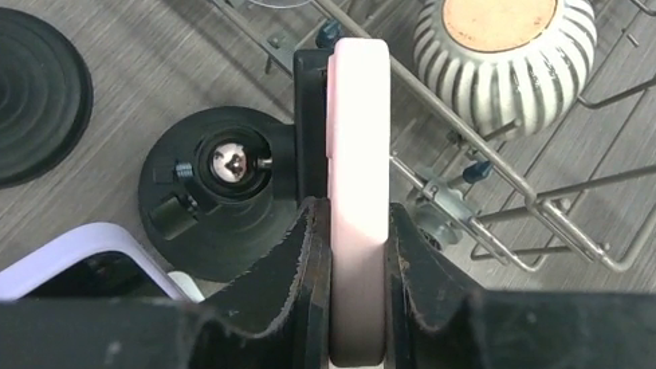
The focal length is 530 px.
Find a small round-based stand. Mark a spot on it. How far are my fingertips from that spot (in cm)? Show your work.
Where the fingertips would meet: at (355, 207), depth ~ 14.9 cm
Small round-based stand: at (12, 122), depth ~ 30.3 cm
Forward = object depth - fingertip depth = 30.3 - 14.9 = 15.4 cm
Right of the fingertips ~ -20.3 cm
Down from the fingertips ~ -3.0 cm
Distance = sqrt(forward**2 + right**2 + down**2) = sqrt(15.4**2 + (-20.3)**2 + (-3.0)**2) = 25.7 cm
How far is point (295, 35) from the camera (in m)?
0.370
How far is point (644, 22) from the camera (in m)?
0.451
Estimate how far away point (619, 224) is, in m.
0.409
